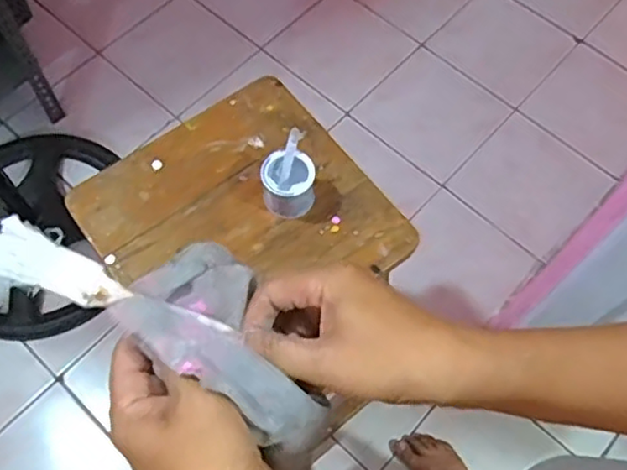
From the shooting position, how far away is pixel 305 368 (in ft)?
1.141

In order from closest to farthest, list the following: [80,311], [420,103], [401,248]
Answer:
[401,248], [80,311], [420,103]

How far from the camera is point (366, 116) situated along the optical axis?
1662 mm

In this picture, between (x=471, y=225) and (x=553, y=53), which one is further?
(x=553, y=53)

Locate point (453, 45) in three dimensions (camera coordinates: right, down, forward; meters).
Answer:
(0.403, -0.545, 1.915)

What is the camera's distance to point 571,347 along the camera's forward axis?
0.342m

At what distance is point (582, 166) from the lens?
1.606m

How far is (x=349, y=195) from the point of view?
759 millimetres

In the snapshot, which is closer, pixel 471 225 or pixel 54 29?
pixel 471 225

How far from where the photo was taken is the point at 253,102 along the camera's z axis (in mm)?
817

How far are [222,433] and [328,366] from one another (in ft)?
0.205

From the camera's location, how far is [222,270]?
0.394 meters

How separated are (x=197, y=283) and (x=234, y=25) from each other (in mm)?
1627

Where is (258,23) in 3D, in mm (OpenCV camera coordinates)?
(-156, -601, 1879)

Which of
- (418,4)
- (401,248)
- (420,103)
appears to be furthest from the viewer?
(418,4)

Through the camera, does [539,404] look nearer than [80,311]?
Yes

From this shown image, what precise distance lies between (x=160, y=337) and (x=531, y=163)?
4.550ft

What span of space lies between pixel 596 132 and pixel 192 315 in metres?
1.747

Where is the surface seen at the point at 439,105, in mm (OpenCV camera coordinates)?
(317, -327, 1677)

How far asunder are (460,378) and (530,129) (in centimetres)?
138.1

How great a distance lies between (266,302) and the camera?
37.9cm

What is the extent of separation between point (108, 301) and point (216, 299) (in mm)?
61

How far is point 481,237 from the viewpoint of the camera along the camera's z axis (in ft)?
5.092
